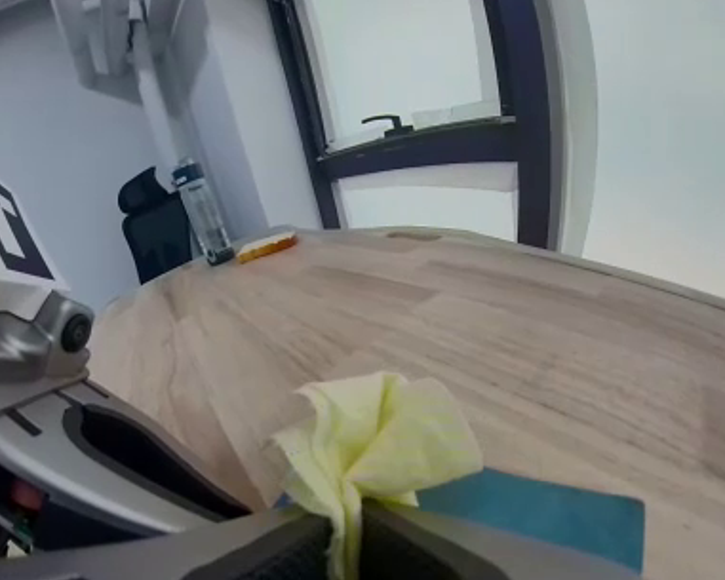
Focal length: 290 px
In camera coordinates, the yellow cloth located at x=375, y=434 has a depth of 10cm.
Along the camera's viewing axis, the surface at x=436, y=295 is 28cm out.
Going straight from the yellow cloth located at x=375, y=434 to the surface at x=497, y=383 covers 10cm.
